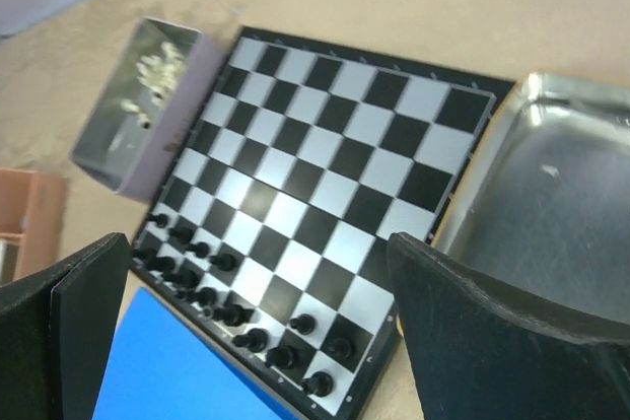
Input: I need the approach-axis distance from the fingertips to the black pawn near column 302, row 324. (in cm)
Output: 5.0 centimeters
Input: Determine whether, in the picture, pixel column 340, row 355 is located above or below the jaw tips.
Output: Below
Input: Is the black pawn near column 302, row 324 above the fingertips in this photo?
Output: No
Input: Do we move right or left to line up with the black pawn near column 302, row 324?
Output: Right
